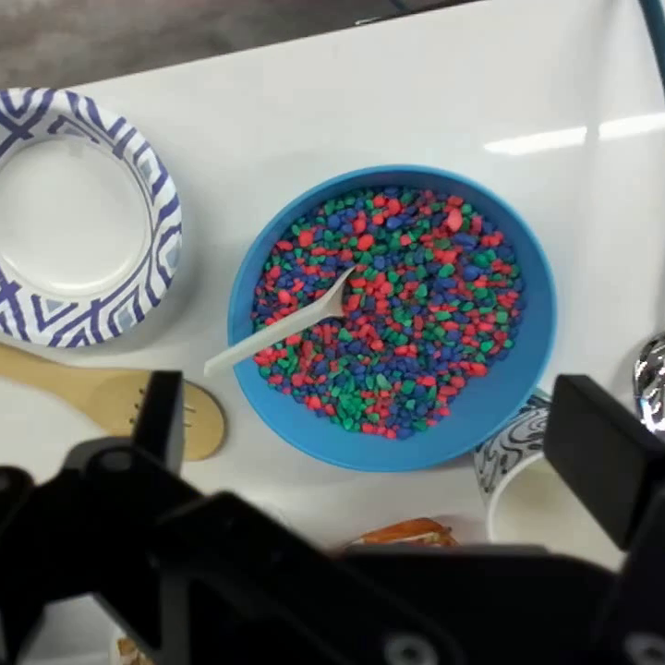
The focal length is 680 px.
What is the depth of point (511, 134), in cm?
38.7
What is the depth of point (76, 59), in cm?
119.5
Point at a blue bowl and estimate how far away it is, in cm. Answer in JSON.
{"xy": [494, 395], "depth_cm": 38.7}
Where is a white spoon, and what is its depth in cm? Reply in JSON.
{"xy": [326, 308], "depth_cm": 39.1}
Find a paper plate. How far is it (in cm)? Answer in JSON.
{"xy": [54, 224], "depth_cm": 42.1}
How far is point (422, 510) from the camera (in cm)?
47.7
